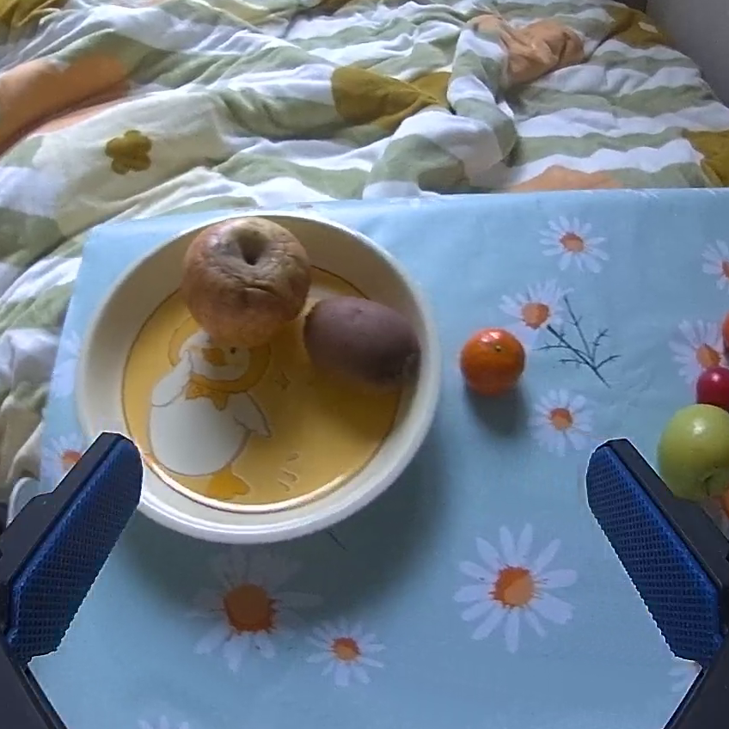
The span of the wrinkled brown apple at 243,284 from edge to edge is 69 mm.
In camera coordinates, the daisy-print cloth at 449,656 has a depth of 211 mm.
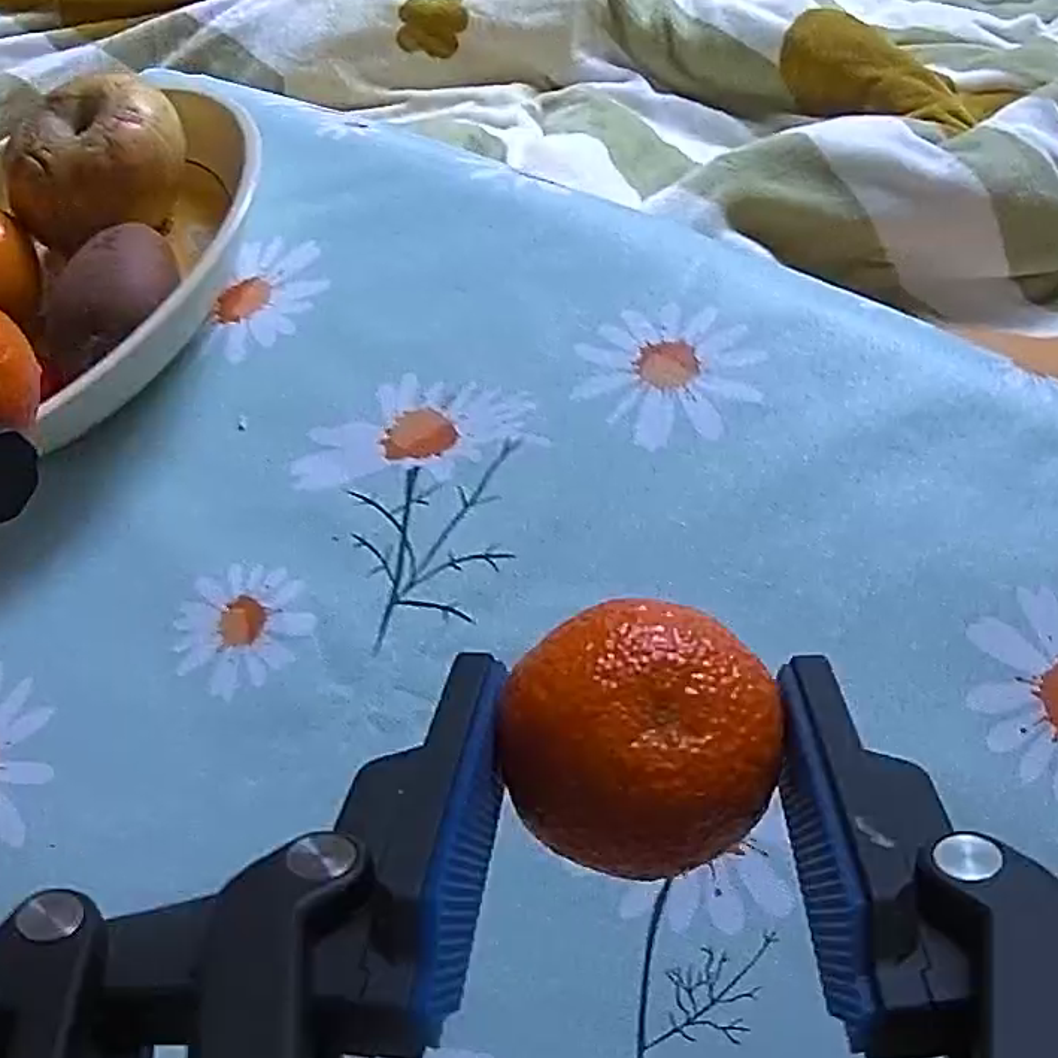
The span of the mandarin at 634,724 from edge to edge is 35 mm.
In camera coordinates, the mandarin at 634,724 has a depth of 102 mm.
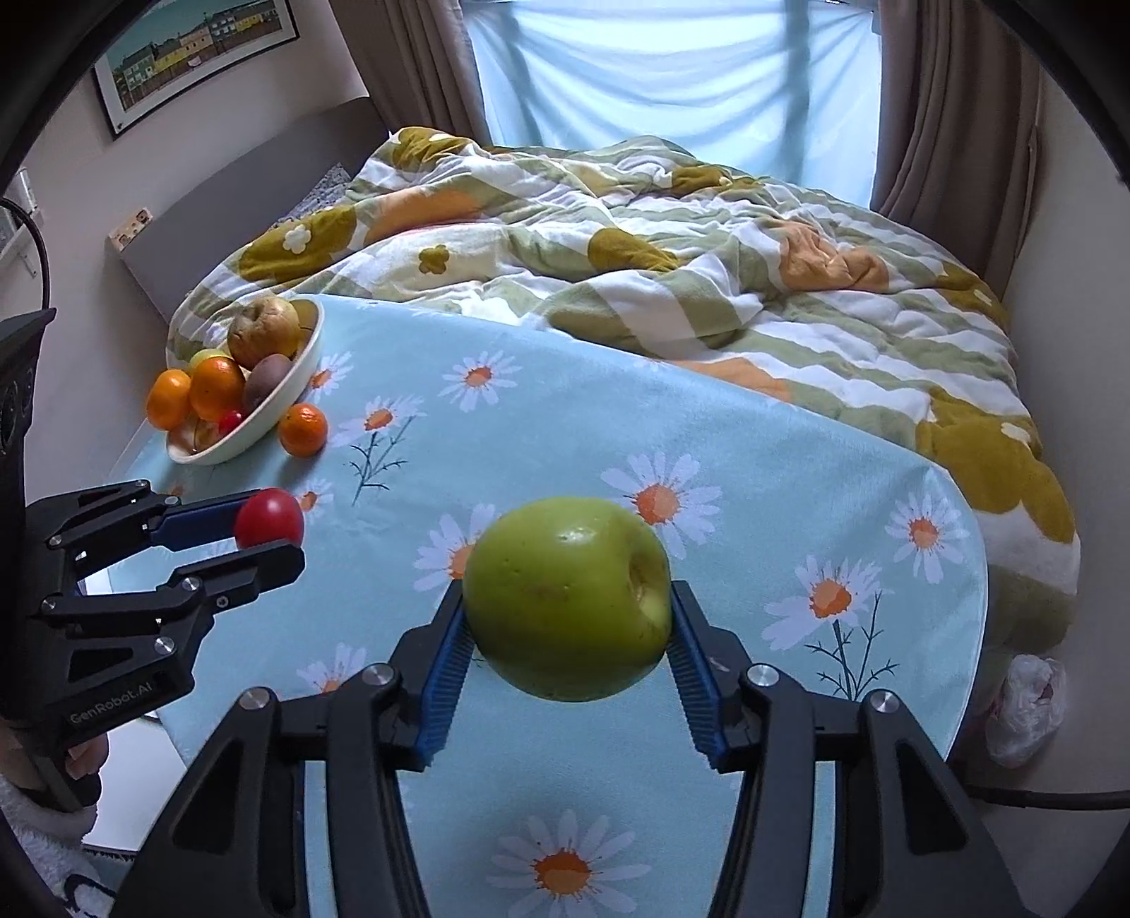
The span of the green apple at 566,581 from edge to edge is 49 mm.
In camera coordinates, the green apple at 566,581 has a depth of 86 mm.
